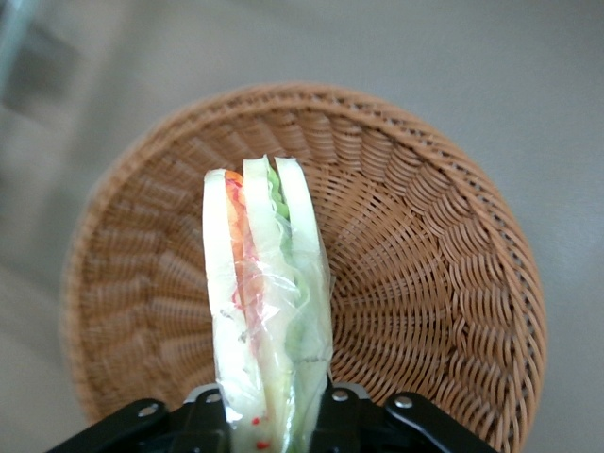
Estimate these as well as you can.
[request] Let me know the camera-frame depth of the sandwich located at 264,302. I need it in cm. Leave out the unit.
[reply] 12
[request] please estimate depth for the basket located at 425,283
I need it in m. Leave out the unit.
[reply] 0.24
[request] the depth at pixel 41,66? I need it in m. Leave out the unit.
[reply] 0.30
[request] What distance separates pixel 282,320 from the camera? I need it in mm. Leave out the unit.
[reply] 119
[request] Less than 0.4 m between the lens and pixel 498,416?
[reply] yes
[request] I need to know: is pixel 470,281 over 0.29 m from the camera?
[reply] no
